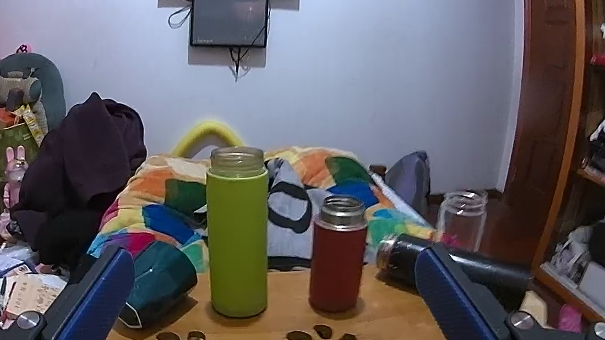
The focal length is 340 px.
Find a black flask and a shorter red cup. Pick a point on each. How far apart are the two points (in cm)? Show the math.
Black flask: at (485, 270), depth ≈ 32.9 cm
Shorter red cup: at (337, 255), depth ≈ 34.1 cm
Offset in the image plane ≈ 18.8 cm
Depth offset = 34.1 − 32.9 = 1.2 cm
Straight-line distance = √(offset in the image plane² + depth offset²) = √(18.8² + 1.2²) = 18.8 cm
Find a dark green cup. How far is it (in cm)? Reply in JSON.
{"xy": [158, 284], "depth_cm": 31.6}
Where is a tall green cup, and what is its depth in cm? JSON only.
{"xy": [238, 234], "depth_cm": 32.9}
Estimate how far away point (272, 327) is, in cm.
33.0
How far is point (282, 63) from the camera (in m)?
1.85
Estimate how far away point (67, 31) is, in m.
1.59
